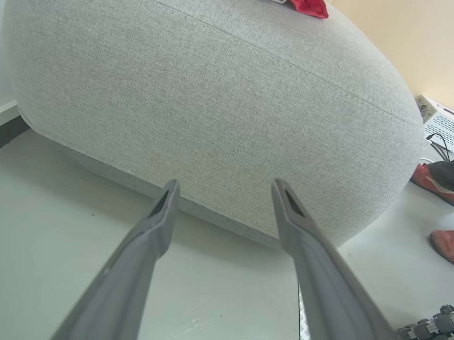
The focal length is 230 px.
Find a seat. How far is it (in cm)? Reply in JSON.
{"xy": [213, 108], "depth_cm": 24.1}
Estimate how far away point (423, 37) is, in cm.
109.6
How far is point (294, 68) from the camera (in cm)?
23.2
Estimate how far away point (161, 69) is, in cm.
23.1
